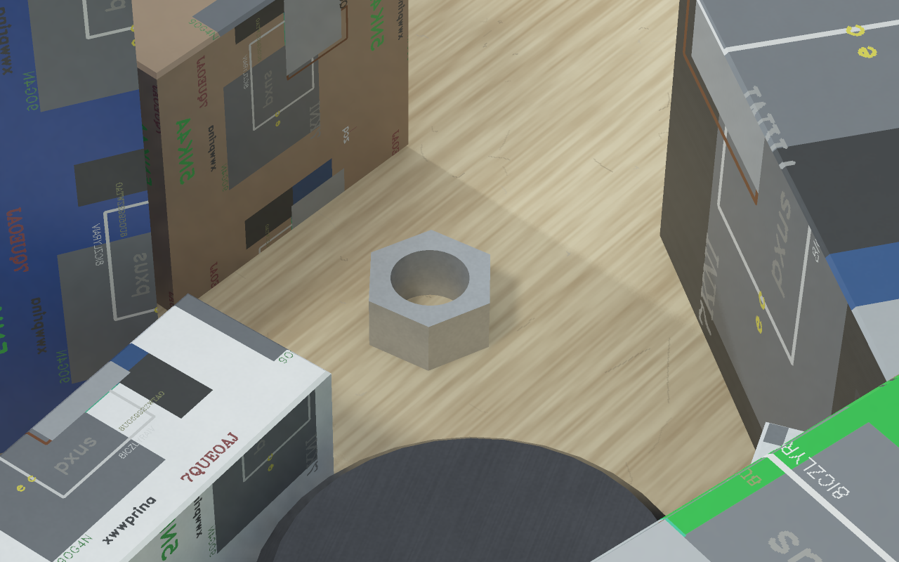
Question: In terms of distance to the camera, which is greater: the point at column 20, row 430 or the point at column 659, row 5?
Answer: The point at column 659, row 5.

Question: Straight-line distance, the point at column 184, row 482 to the nut at pixel column 429, row 275? (Unit: centimeters)
Answer: 11.1 centimeters.

Question: Camera distance of the point at column 184, row 482? (Unit: centimeters)
Answer: 54.8 centimeters.

Question: Report the point-to-point distance between the point at column 268, row 109 and the point at column 178, row 233. (Unit: centimeters)
Answer: 3.3 centimeters.

Question: How far does the point at column 20, row 430 sit from the point at column 659, row 5? (Unit: centimeters)
Answer: 20.3 centimeters.

Question: how far away is the nut at pixel column 429, row 275 from the camera in this shot
(Unit: centimeters)
Answer: 64.2 centimeters.

